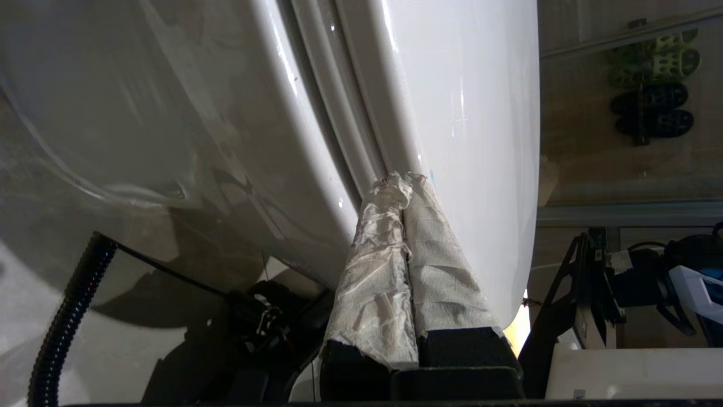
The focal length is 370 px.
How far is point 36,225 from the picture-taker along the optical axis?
0.397m

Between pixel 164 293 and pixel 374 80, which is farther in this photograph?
pixel 164 293

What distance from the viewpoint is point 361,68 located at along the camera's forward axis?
131mm

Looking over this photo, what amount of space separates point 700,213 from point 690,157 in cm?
54.2

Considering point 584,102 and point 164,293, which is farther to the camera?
point 584,102

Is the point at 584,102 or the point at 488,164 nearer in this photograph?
the point at 488,164

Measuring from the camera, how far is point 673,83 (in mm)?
1384

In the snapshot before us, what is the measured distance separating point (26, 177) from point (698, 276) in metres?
0.851

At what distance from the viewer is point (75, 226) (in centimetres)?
42.5

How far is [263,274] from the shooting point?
644 millimetres

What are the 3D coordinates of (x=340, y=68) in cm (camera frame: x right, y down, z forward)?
(-0.8, -5.0, 13.1)

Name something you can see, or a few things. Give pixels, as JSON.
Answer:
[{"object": "toilet bowl", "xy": [197, 142]}]

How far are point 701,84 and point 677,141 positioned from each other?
0.211 m

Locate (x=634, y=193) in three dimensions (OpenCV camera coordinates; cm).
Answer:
(83.4, -5.0, 111.3)

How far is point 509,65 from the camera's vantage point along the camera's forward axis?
0.261 meters

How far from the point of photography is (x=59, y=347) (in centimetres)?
39.8

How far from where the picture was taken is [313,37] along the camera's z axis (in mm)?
126

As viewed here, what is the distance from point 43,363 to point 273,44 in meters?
0.463
